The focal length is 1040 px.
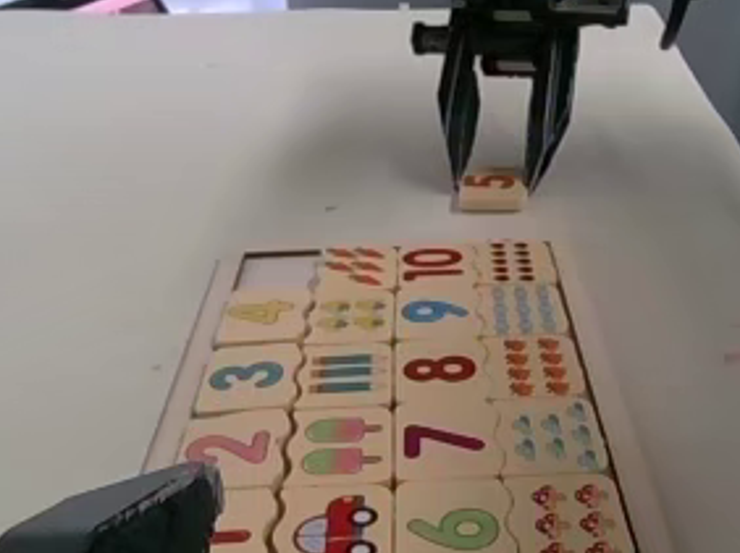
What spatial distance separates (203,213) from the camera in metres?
0.43

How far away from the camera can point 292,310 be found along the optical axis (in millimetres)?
343

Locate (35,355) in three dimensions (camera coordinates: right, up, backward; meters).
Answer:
(-0.104, -0.025, -0.335)

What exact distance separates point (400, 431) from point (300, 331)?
6.6cm

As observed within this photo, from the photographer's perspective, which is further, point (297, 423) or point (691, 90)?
point (691, 90)

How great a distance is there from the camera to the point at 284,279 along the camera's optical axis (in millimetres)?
375

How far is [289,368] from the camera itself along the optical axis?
311 mm

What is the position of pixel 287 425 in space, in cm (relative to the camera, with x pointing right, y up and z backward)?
(-2.2, -4.1, -28.3)

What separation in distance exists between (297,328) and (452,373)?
0.06 meters

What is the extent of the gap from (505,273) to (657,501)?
126mm

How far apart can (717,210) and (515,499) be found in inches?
8.33

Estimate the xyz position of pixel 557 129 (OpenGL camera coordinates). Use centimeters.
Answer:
(8.1, 6.2, -44.7)

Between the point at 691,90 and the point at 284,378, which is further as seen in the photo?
the point at 691,90

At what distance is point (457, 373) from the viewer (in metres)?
0.30

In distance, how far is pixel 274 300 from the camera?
0.35 m

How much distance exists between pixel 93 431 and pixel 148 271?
4.05 inches

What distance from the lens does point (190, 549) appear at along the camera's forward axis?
0.10 m

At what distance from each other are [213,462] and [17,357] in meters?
0.10

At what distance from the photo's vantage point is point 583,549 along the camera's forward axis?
23.0 cm

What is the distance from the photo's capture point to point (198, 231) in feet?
1.37
